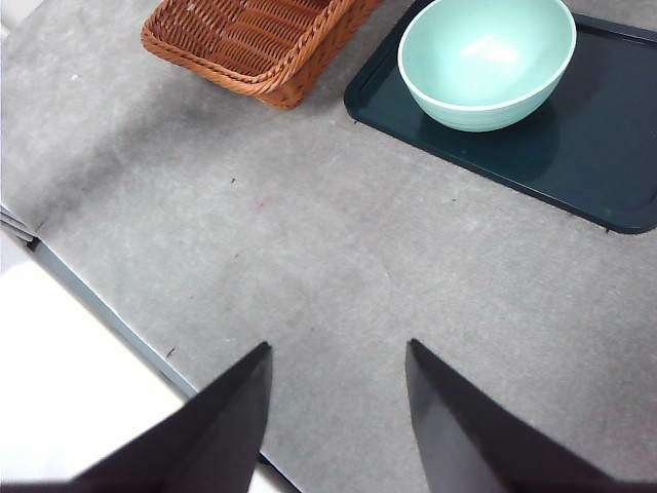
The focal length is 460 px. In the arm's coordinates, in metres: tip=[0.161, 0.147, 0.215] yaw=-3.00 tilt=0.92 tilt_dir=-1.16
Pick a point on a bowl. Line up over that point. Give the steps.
Bowl: at (485, 61)
Spot straight below the gripper: (440, 439)
Error right in the picture ~ 0.067 m
Error up in the picture ~ 0.283 m
Picture right, in the arm's axes = (cos(yaw), sin(yaw)) = (cos(-3.00), sin(-3.00)) = (-0.990, -0.141)
Picture up, in the arm's axes = (-sin(yaw), cos(yaw)) = (0.141, -0.990)
Move = error right * picture right + error up * picture up = 0.067 * (-0.990, -0.141) + 0.283 * (0.141, -0.990) = (-0.026, -0.290) m
Target = tip + move = (0.161, 0.147) + (-0.026, -0.290) = (0.135, -0.143) m
Distance to move = sqrt((-0.026)**2 + (-0.290)**2) = 0.291 m
Lined up to begin with (within 0.02 m)? 0.291 >= 0.02, so no
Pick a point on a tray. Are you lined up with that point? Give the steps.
Tray: at (575, 154)
Spot straight below the gripper: (440, 439)
Error right in the picture ~ 0.114 m
Error up in the picture ~ 0.187 m
Picture right, in the arm's axes = (cos(yaw), sin(yaw)) = (cos(-3.00), sin(-3.00)) = (-0.990, -0.141)
Picture up, in the arm's axes = (-sin(yaw), cos(yaw)) = (0.141, -0.990)
Move = error right * picture right + error up * picture up = 0.114 * (-0.990, -0.141) + 0.187 * (0.141, -0.990) = (-0.086, -0.201) m
Target = tip + move = (0.161, 0.147) + (-0.086, -0.201) = (0.075, -0.054) m
Distance to move = sqrt((-0.086)**2 + (-0.201)**2) = 0.219 m
Lined up (within 0.02 m)? 0.219 >= 0.02, so no
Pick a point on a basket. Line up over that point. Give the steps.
Basket: at (258, 42)
Spot straight below the gripper: (440, 439)
Error right in the picture ~ -0.144 m
Error up in the picture ~ 0.378 m
Picture right, in the arm's axes = (cos(yaw), sin(yaw)) = (cos(-3.00), sin(-3.00)) = (-0.990, -0.141)
Picture up, in the arm's axes = (-sin(yaw), cos(yaw)) = (0.141, -0.990)
Move = error right * picture right + error up * picture up = -0.144 * (-0.990, -0.141) + 0.378 * (0.141, -0.990) = (0.196, -0.354) m
Target = tip + move = (0.161, 0.147) + (0.196, -0.354) = (0.357, -0.207) m
Distance to move = sqrt(0.196**2 + (-0.354)**2) = 0.405 m
Lined up to begin with (within 0.02 m)? 0.405 >= 0.02, so no
